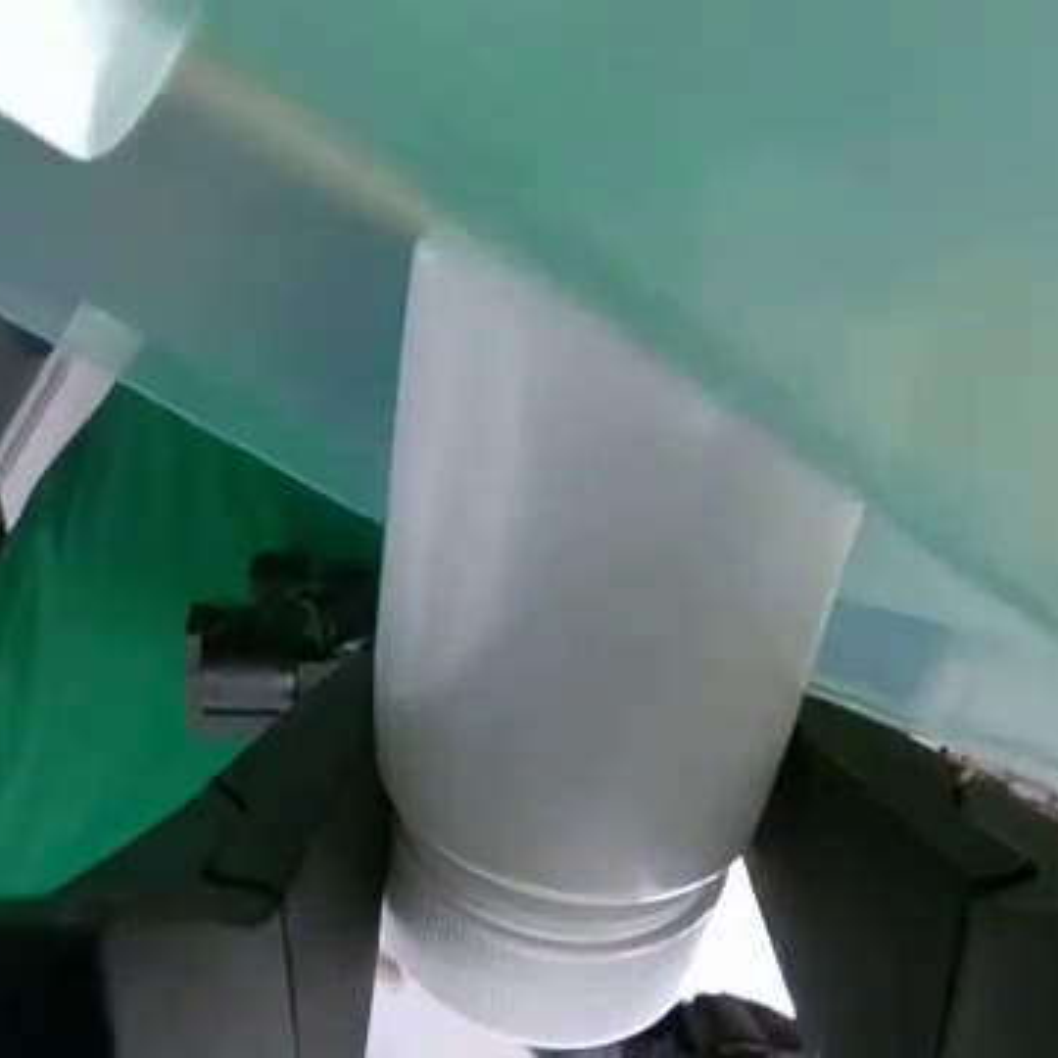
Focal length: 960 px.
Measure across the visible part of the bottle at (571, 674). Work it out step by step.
Physical size ≈ 3.7 cm
Edges: (379, 611), (787, 745)
Size in pixels = √((787 − 379)² + (745 − 611)²) = 429 px
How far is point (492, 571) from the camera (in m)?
0.073
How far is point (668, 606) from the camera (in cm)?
7.2
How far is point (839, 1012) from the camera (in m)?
0.077
